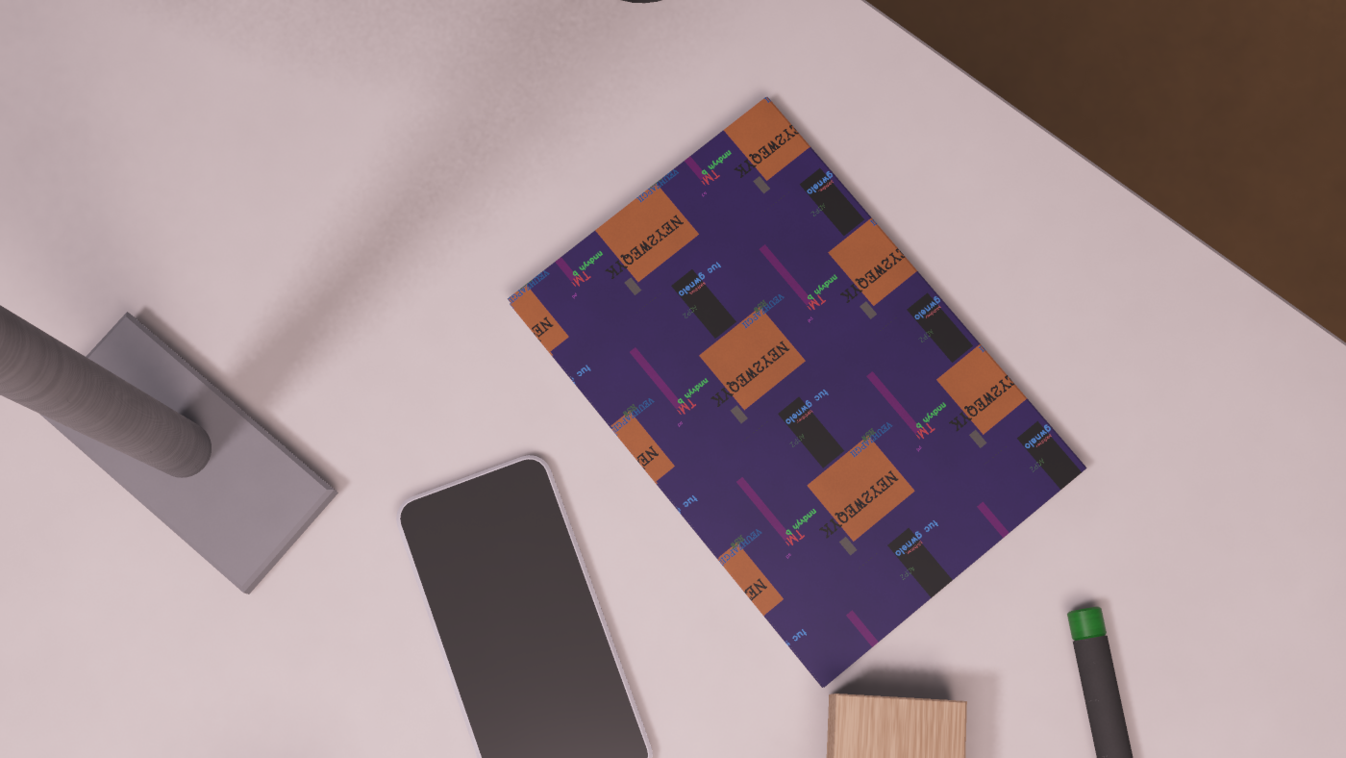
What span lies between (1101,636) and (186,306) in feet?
1.44

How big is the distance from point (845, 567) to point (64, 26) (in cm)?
44.8

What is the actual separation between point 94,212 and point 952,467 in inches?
16.28

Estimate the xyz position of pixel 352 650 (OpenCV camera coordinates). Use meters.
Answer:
(-0.143, 0.121, 0.798)

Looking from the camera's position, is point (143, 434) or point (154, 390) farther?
point (154, 390)

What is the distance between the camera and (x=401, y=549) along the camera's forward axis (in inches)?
31.72

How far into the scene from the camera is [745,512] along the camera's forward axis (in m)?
0.80

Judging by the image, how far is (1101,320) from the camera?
0.82 m

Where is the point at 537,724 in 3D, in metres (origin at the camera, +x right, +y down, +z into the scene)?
(-0.059, 0.151, 0.784)

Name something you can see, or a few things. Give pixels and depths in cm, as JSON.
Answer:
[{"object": "book", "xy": [796, 390], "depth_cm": 80.8}]

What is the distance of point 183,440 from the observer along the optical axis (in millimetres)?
754

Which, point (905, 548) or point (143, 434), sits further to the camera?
point (905, 548)

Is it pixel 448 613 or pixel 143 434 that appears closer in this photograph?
pixel 143 434

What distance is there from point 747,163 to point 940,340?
0.396 ft

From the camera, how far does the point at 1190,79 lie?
1.81m

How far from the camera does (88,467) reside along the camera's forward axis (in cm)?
81.3

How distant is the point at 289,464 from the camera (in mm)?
798

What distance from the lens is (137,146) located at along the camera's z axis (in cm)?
84.0
